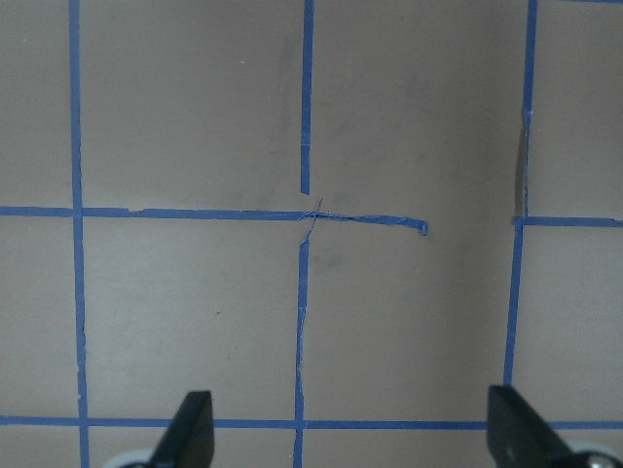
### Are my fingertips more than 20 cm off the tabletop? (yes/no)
Yes.

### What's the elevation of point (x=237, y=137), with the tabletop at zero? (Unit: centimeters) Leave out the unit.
0.0

